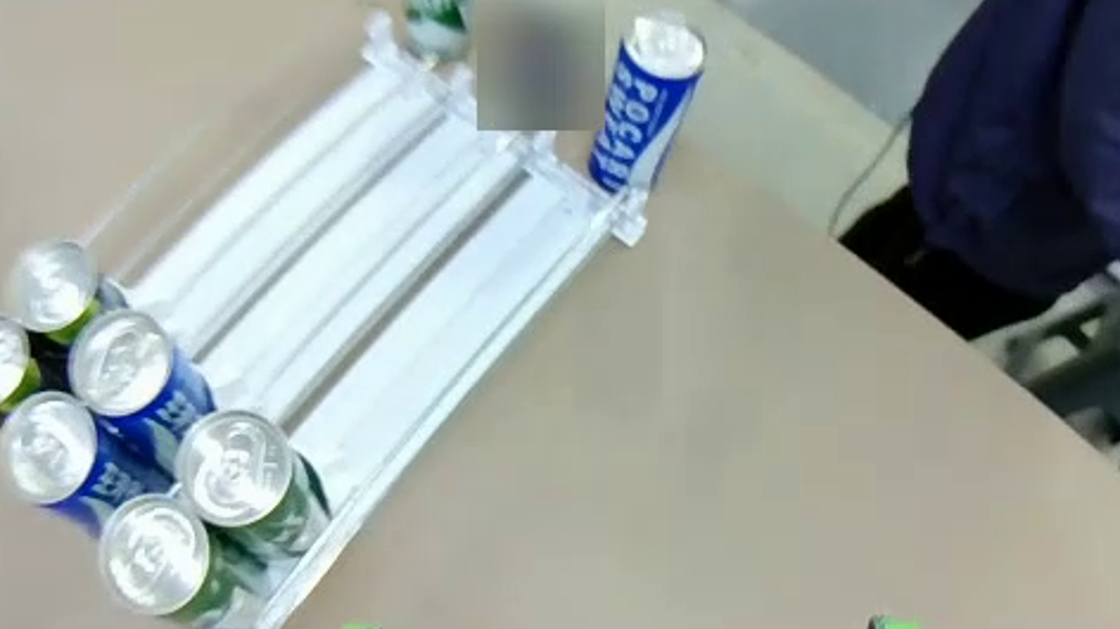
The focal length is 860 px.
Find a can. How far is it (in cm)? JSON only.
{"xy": [660, 62], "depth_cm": 47.3}
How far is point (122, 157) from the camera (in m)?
0.515
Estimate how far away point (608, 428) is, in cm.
52.6
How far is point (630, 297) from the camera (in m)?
0.560
